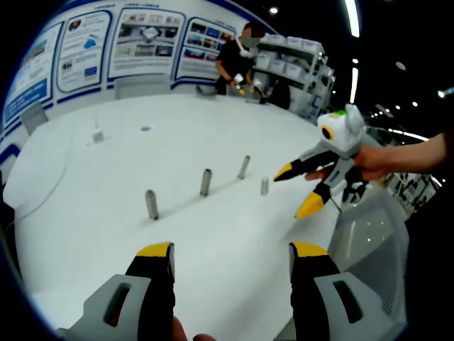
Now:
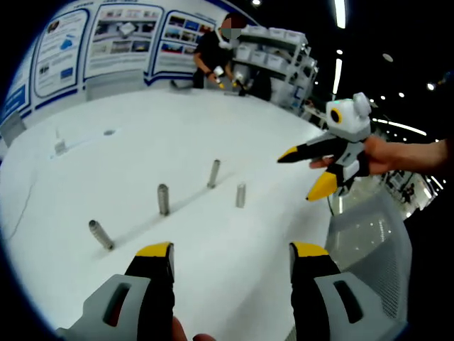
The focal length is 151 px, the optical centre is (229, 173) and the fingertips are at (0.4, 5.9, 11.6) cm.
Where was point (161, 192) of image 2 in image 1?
[206, 174]
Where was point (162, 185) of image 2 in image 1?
[207, 170]
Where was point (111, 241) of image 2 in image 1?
[157, 213]
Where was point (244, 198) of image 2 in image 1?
[267, 190]
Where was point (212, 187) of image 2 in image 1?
[241, 179]
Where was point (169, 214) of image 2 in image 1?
[208, 195]
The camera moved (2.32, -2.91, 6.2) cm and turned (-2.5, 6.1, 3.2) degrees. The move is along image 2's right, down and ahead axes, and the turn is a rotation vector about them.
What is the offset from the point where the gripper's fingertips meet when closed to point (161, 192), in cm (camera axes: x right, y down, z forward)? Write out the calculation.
Same point in image 1: (206, 174)
Lens distortion: too large to triangulate
Estimated depth ≈ 18.1 cm
Right of the camera ≈ -8.8 cm
Down from the camera ≈ 2.4 cm
From the fingertips = (right, down, depth) − fingertips = (-8.8, 2.4, 18.1) − (0.4, 5.9, 11.6) = (-9.2, -3.5, 6.5) cm
If I closed now, would that point be between the fingertips? no
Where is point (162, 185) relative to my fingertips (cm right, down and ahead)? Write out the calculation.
Same point in image 1: (207, 170)
Lens distortion: too large to triangulate
Estimated depth ≈ 18.2 cm
Right of the camera ≈ -8.6 cm
Down from the camera ≈ 1.5 cm
From the fingertips = (right, down, depth) − fingertips = (-8.6, 1.5, 18.2) − (0.4, 5.9, 11.6) = (-9.0, -4.4, 6.6) cm
If I closed now, would that point be between the fingertips? no
